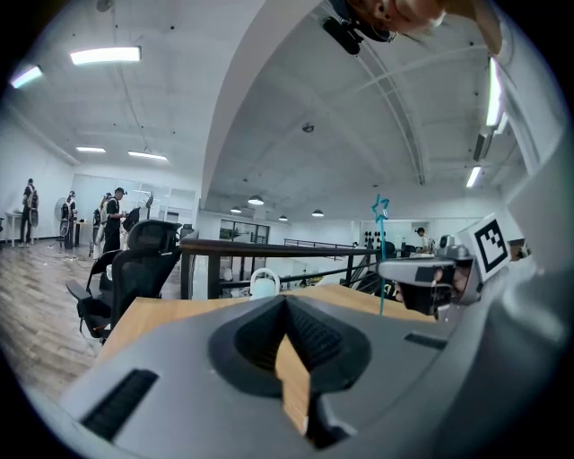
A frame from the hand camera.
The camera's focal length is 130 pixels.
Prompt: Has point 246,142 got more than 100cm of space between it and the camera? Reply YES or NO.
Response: YES

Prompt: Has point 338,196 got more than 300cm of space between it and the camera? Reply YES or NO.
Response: YES

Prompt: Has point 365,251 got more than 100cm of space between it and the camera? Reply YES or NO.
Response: YES

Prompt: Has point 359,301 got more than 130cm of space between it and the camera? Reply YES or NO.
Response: NO

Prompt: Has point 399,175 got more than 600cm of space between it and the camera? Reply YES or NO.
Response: NO

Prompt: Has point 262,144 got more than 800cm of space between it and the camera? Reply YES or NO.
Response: NO

